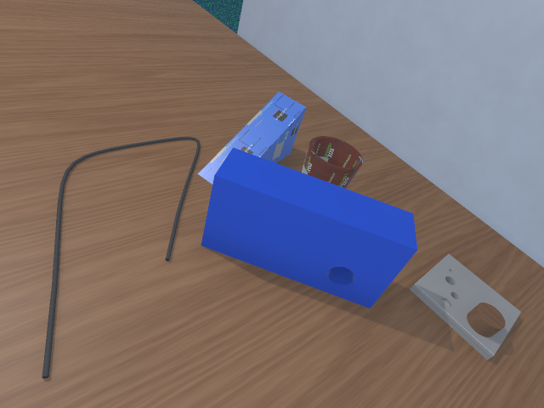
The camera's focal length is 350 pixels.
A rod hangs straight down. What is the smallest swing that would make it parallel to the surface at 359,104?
0 degrees
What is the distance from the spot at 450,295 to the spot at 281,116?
29.1 centimeters
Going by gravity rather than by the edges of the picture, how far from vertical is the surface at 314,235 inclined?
0 degrees
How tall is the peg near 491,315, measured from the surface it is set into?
1.7 centimeters
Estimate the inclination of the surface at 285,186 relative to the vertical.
90 degrees
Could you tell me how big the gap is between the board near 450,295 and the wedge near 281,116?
22.7 centimeters
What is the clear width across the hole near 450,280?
1.2 centimeters
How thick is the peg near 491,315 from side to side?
2.8 centimeters
